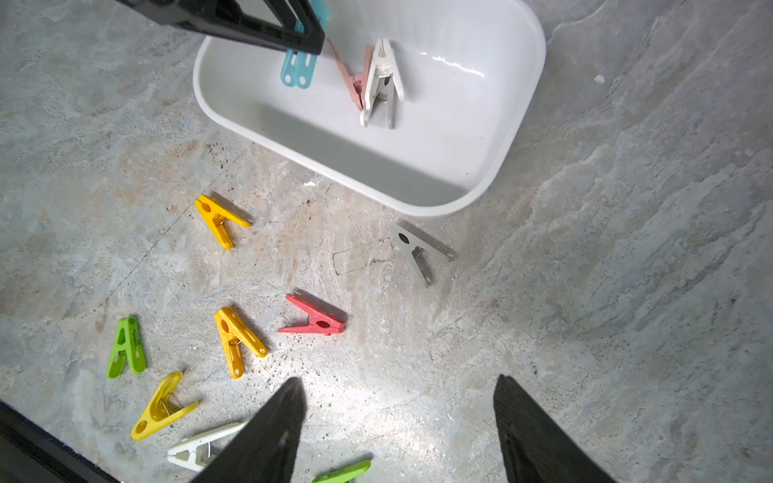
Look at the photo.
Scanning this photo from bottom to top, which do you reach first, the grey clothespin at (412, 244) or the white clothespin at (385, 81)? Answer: The grey clothespin.
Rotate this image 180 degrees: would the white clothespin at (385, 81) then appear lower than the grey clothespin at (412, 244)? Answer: Yes.
